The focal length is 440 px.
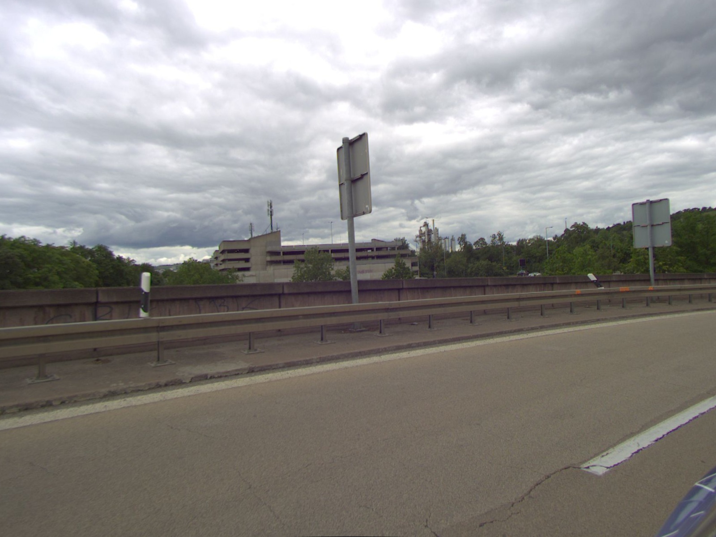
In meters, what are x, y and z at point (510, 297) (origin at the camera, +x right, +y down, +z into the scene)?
(3.52, 0.64, 10.31)

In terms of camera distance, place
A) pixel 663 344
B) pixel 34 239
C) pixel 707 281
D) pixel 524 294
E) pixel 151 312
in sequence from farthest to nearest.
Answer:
pixel 34 239 → pixel 707 281 → pixel 524 294 → pixel 663 344 → pixel 151 312

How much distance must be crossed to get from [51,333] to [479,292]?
938cm

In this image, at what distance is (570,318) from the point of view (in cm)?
1073

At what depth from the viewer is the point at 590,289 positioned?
11965 mm

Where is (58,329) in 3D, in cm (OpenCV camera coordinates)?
(-337, 66, 496)

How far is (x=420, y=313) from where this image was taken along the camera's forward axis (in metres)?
8.57

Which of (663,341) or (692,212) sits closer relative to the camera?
(663,341)

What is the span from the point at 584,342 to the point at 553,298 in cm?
311

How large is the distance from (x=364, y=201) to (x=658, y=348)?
5.71 m

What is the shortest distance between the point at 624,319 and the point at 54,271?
195ft

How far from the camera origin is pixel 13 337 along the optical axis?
4.72m

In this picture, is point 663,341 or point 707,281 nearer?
point 663,341

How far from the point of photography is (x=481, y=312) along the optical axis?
11635 millimetres

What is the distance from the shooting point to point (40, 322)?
19.4ft

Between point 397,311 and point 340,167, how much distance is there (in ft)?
11.0

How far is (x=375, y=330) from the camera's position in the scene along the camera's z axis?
8.88m

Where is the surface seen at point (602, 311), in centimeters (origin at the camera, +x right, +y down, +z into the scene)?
(668, 112, 1228)

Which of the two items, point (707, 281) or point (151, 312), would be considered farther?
point (707, 281)

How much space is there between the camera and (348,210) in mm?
8936

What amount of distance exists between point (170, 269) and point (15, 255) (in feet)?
54.4

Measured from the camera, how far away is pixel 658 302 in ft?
48.6

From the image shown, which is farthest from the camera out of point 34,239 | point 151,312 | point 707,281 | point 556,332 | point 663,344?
point 34,239
